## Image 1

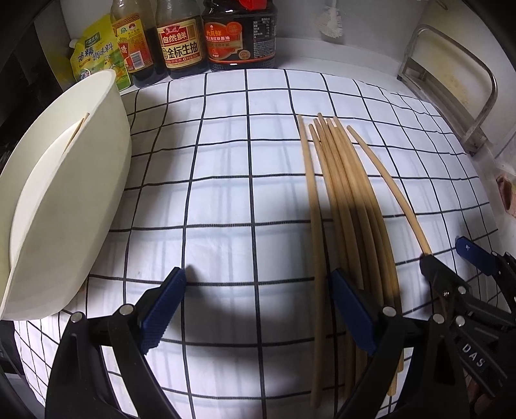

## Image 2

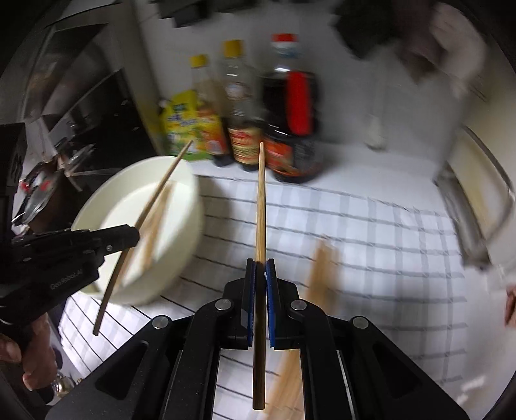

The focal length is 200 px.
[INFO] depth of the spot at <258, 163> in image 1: 15.3 centimeters.
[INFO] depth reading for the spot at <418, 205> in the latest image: 28.4 centimeters.
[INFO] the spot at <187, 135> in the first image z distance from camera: 16.9 centimeters.
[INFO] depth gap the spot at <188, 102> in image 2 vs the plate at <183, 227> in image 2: 14.9 centimeters.
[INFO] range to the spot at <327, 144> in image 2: 36.5 centimeters.
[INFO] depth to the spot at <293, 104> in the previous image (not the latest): 18.4 centimeters.
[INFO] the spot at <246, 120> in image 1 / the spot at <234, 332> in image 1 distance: 17.8 centimeters.
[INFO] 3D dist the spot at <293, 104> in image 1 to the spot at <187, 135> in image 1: 11.3 centimeters.
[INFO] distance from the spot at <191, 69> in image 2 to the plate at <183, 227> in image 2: 34.7 centimeters.
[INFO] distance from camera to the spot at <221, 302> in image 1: 11.0 centimeters.
